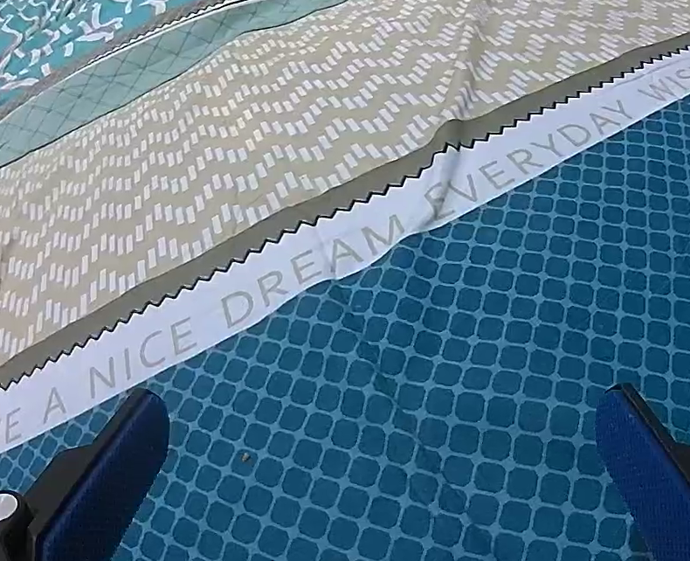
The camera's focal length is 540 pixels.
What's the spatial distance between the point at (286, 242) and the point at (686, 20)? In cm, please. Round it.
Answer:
36
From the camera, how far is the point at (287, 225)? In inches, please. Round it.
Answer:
11
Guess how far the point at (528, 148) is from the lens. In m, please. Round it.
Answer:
0.27
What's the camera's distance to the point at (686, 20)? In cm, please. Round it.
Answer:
33
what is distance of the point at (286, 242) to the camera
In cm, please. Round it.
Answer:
27
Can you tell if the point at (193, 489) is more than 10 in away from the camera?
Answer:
no
